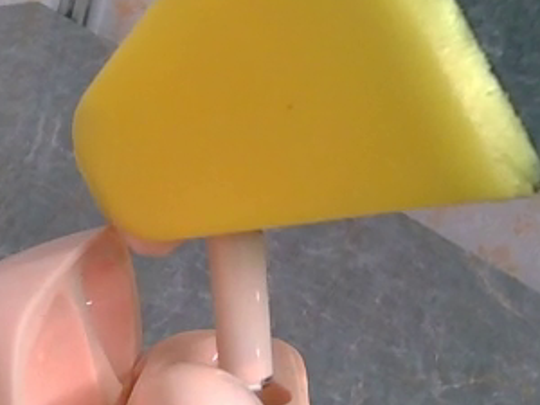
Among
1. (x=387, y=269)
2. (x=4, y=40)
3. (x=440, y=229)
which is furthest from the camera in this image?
(x=440, y=229)

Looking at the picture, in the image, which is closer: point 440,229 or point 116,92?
point 116,92

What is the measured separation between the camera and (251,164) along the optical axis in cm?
6.2

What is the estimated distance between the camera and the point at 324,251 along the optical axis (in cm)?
57.8

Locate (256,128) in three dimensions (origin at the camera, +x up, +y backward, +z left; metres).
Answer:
(0.006, -0.061, 0.001)

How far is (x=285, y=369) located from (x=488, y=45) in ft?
0.150

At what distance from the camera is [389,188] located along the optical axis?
5.8cm

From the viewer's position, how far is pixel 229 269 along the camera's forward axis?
2.90 inches

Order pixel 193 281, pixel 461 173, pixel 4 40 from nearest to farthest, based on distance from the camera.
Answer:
pixel 461 173, pixel 193 281, pixel 4 40

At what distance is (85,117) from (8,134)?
0.515 m

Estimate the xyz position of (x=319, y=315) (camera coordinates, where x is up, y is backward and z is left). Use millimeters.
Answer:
(-80, -502, -34)

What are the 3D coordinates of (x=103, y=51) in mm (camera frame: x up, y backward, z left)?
(162, -747, 179)

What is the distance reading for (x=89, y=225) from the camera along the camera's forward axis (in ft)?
1.594

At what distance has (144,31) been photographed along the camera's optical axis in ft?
0.206

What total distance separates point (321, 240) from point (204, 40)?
1.750 feet

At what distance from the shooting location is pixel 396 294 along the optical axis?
56.7cm

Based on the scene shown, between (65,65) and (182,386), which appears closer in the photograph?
(182,386)

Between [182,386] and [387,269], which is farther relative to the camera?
[387,269]

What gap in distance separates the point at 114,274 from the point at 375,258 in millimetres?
527

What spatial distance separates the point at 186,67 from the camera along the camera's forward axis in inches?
2.44

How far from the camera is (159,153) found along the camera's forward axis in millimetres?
66

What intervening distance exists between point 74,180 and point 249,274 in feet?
1.554
